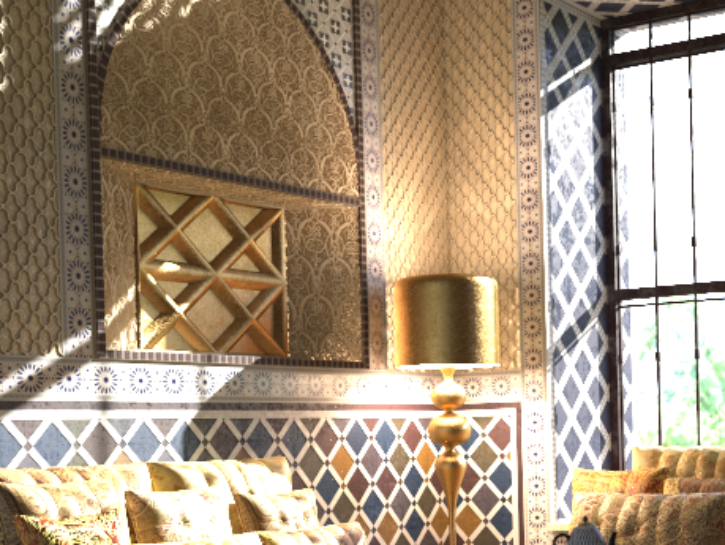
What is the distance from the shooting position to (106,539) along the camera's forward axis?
278 inches

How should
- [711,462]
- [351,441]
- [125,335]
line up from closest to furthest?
[125,335], [711,462], [351,441]

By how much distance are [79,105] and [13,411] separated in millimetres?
1781

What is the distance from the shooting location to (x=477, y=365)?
33.4ft

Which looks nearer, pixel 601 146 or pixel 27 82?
pixel 27 82

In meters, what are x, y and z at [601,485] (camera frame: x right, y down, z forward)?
(1.62, 1.45, 9.38)

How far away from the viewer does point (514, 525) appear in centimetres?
1033

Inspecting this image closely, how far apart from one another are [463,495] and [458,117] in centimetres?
290

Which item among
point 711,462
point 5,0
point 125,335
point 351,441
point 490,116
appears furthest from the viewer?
point 490,116

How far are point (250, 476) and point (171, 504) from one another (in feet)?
3.01

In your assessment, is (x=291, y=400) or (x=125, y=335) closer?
(x=125, y=335)

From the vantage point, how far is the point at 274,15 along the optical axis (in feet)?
31.3

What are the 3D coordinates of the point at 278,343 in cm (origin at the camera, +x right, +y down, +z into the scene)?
(-57, 49, 969)

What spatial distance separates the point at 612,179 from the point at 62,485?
5.51 meters

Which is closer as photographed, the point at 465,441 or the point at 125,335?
the point at 125,335

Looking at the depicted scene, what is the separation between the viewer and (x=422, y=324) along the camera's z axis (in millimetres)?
9602

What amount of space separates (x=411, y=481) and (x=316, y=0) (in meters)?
3.44

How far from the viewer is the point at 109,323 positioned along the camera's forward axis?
823 centimetres

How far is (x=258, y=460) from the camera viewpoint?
8.84 m

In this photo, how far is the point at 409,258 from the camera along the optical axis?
34.4 feet

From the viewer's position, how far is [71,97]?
8128mm

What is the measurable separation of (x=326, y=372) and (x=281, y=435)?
628 mm

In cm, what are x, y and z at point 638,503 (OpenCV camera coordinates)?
(180, 149, 893)
